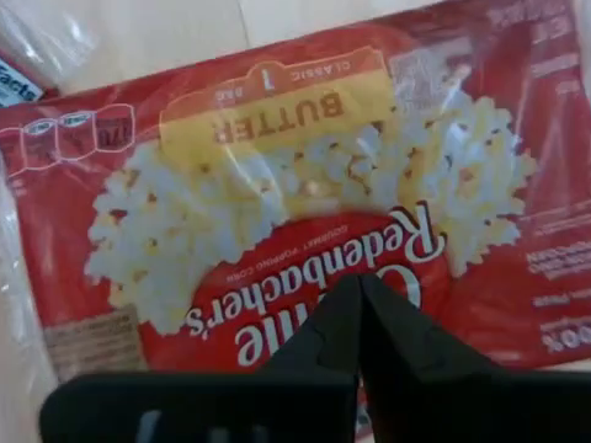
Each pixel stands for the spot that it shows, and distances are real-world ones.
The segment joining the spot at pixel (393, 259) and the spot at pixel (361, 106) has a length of 4.4 cm.
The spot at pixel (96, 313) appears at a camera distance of 11.4 cm.
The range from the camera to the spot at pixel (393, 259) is 10.8 cm.
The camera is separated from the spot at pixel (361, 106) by 11.2 cm.
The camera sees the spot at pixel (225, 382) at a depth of 3.4 cm.
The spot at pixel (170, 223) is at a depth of 11.4 cm.
